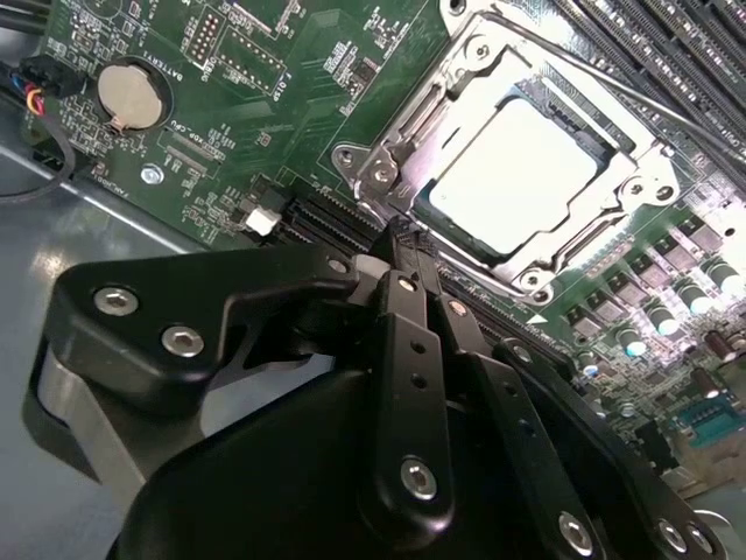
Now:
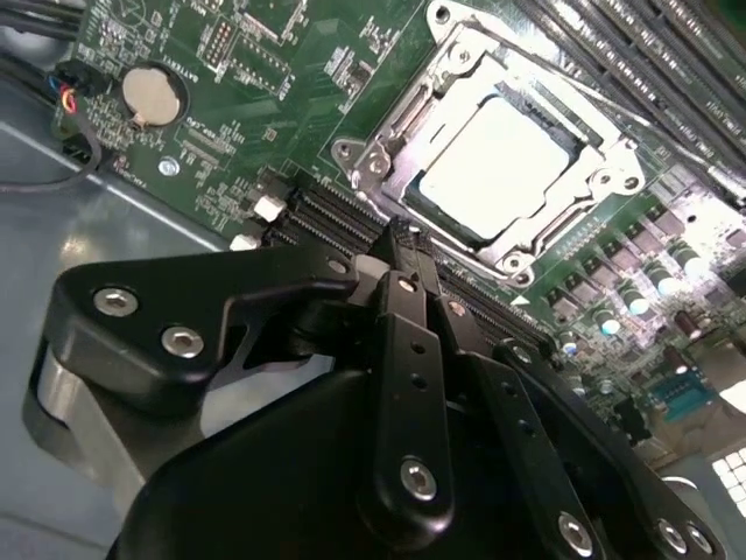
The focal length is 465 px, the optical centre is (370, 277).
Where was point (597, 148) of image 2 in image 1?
[628, 155]
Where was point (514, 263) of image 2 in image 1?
[533, 280]
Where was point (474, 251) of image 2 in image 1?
[489, 267]
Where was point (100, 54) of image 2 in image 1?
[73, 49]
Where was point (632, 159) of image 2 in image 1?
[667, 166]
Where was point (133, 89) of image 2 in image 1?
[109, 88]
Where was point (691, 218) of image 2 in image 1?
[729, 231]
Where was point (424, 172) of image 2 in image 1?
[436, 181]
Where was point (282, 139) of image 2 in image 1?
[277, 144]
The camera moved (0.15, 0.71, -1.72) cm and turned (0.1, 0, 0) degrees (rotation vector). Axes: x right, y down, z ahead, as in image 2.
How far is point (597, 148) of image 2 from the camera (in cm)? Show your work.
Same point in image 1: (628, 155)
Lens distortion: small
With the camera's turn undone = (628, 155) rotated by (-0.1, 0, 0) degrees = (628, 156)
Shift in x = 628 - 597 = 31 px
Pixels from centre = 628 - 370 = 258 px
Depth = (focal length × move right - pixels from centre × move ahead) / shift = (465 × 0.15 - 258 × (-1.72)) / 31 = (69.75 - (-443.76)) / 31 = 513.51 / 31 = 16.6 cm
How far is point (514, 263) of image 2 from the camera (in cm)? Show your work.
Same point in image 1: (533, 280)
Lens distortion: small
With the camera's turn undone = (533, 280) rotated by (-0.1, 0, 0) degrees = (533, 281)
Shift in x = 533 - 514 = 19 px
Pixels from centre = 533 - 370 = 163 px
Depth = (focal length × move right - pixels from centre × move ahead) / shift = (465 × 0.15 - 163 × (-1.72)) / 19 = (69.75 - (-280.36)) / 19 = 350.11 / 19 = 18.4 cm
